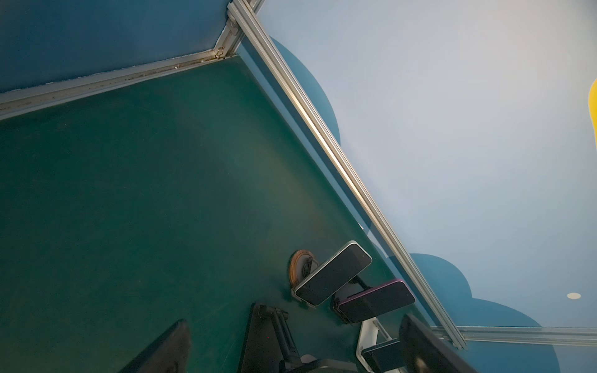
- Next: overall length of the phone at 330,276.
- 145 mm
